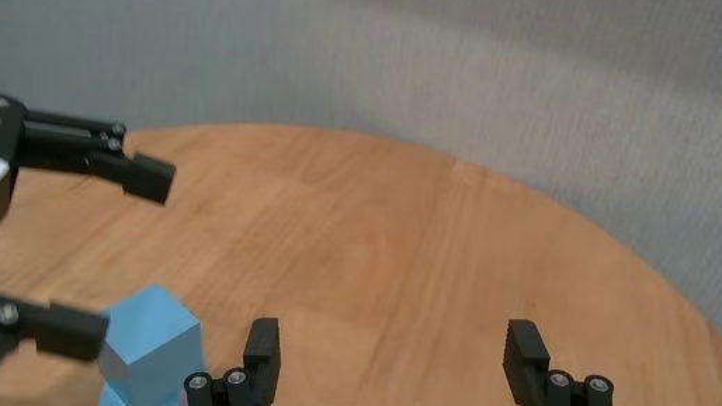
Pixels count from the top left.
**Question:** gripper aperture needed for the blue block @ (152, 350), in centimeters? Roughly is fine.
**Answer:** About 4cm.

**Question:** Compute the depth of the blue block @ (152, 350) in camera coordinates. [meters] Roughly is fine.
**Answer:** About 0.19m.

